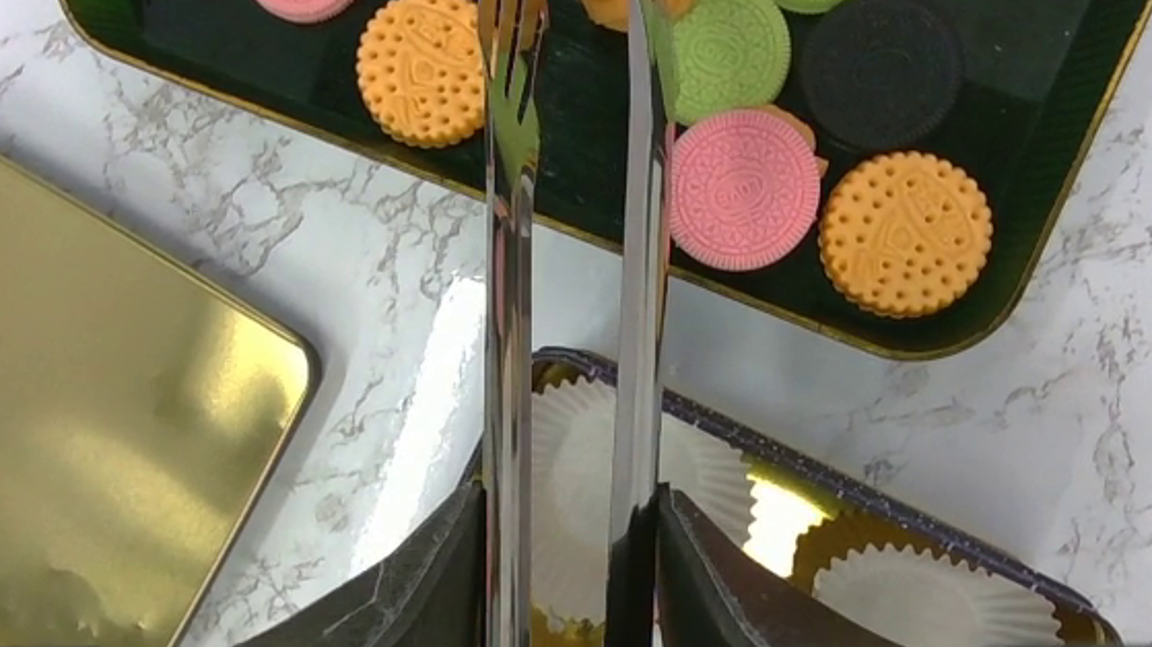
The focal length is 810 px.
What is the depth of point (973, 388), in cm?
24.7
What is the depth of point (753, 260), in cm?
23.0
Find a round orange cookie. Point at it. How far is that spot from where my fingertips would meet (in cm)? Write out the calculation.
Where the fingertips would meet: at (566, 512), depth ≈ 14.9 cm
Round orange cookie: at (907, 221), depth ≈ 23.1 cm
Forward = object depth - fingertip depth = 23.1 - 14.9 = 8.2 cm
Right of the fingertips ≈ 9.7 cm
Down from the fingertips ≈ -7.2 cm
Straight-line distance = √(forward² + right² + down²) = √(8.2² + 9.7² + (-7.2)²) = 14.6 cm
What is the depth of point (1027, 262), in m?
0.220
